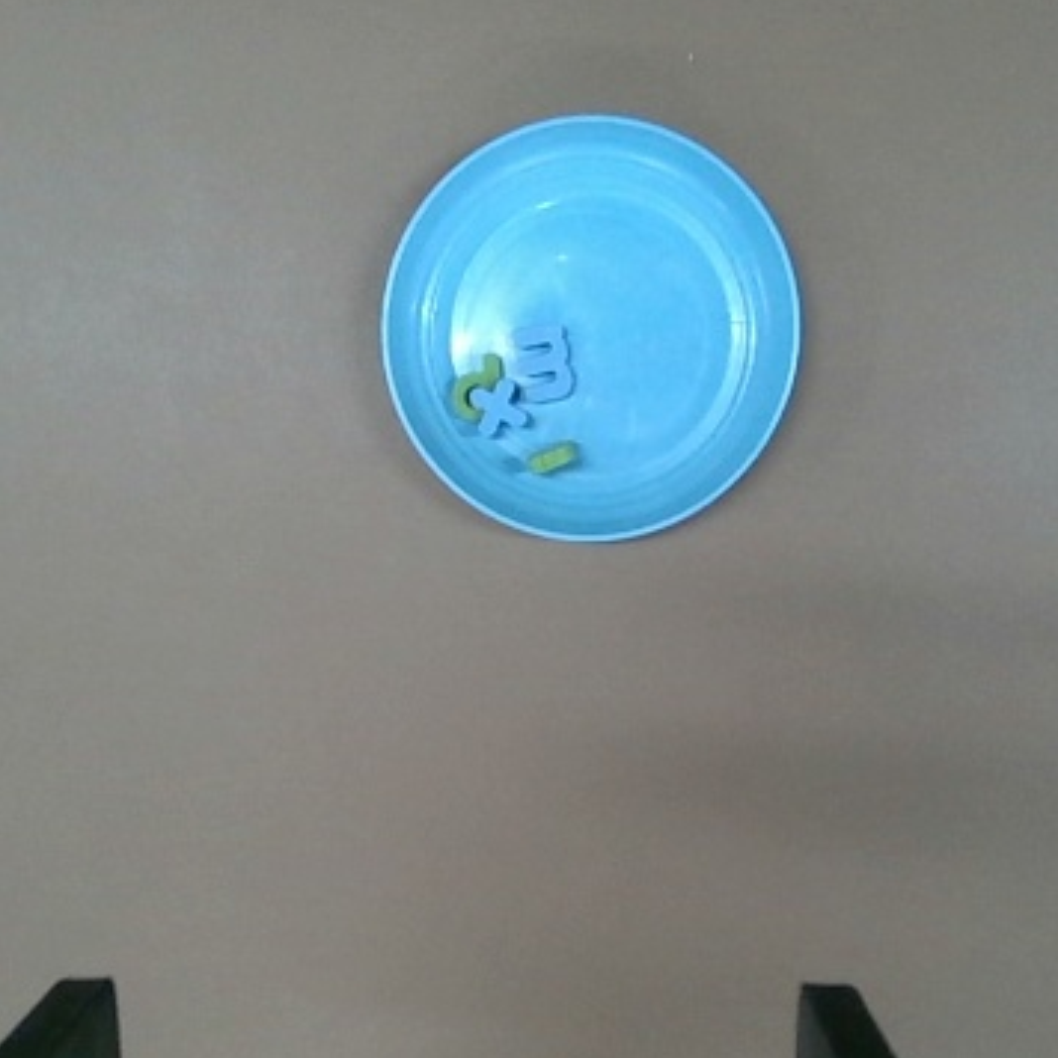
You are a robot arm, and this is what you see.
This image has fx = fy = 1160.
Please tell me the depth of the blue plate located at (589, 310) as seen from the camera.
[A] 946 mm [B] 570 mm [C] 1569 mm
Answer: B
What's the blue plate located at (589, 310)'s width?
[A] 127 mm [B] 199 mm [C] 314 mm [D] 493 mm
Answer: B
